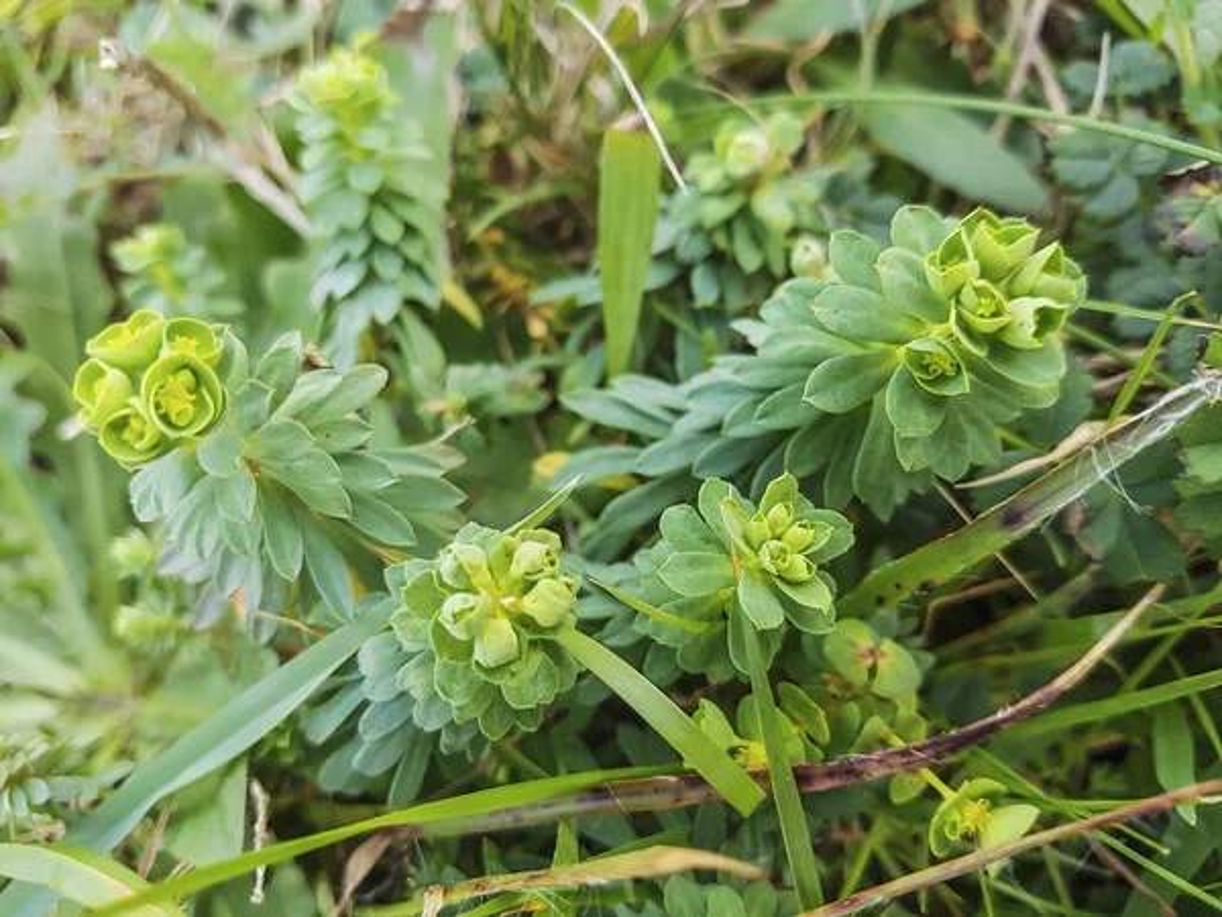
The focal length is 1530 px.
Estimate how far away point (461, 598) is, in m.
0.211
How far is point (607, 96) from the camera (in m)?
0.321
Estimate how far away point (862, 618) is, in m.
0.254
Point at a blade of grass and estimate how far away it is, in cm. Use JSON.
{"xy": [404, 818], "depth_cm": 22.7}
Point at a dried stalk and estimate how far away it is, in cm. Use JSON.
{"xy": [803, 775], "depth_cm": 23.8}
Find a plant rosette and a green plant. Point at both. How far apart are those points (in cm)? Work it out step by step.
Plant rosette: at (489, 626), depth: about 21.2 cm
Green plant: at (365, 202), depth: about 27.2 cm
Difference across the image: about 7.4 cm
Depth difference = 27.2 - 21.2 = 6.0 cm
Distance = sqrt(difference across the image^2 + depth difference^2) = sqrt(7.4^2 + 6.0^2) = 9.5 cm
